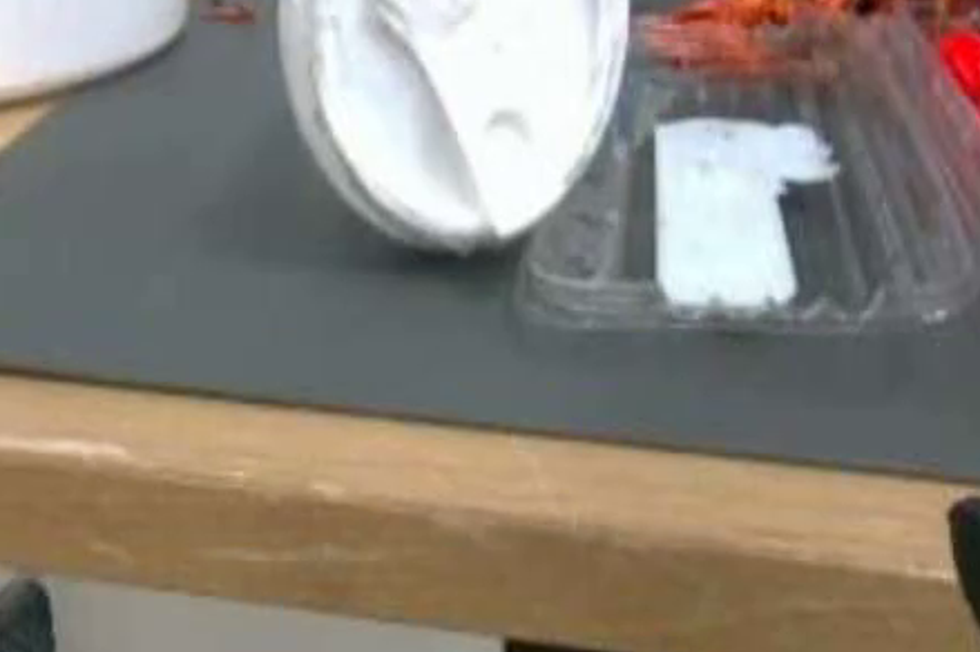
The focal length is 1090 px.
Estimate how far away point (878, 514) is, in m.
0.211
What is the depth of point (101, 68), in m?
0.409
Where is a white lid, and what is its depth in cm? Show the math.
Pixel: (452, 21)
Endpoints: (282, 8), (626, 8)
Span in the image = 626 - 282 = 344 px
Physical span: about 8.4 cm
Distance from the camera = focal length * physical span / span in the image = 1090 * 8.4 / 344 = 26.6 cm
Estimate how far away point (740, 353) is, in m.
0.253
